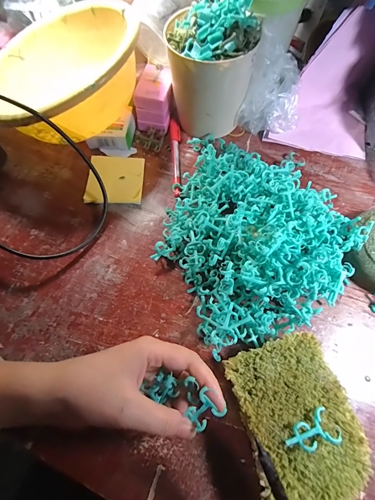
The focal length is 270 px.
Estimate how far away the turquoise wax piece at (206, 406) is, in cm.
22.3
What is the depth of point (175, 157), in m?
0.385
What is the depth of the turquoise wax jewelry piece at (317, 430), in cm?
21.7
